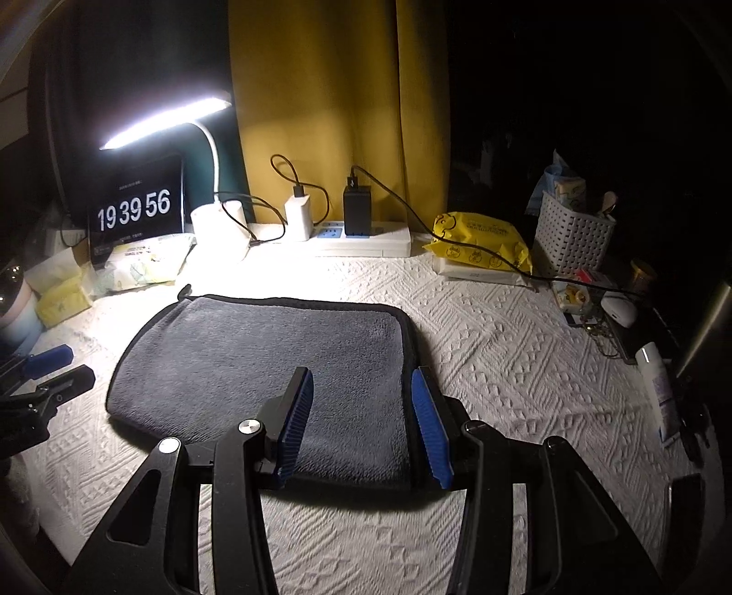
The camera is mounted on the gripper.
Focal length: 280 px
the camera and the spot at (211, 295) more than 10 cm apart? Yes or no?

Yes

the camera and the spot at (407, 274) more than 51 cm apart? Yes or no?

No

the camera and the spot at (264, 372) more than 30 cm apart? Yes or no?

No

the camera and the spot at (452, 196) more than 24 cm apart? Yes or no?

Yes

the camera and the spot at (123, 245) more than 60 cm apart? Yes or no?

No

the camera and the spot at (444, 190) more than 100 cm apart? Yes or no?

No

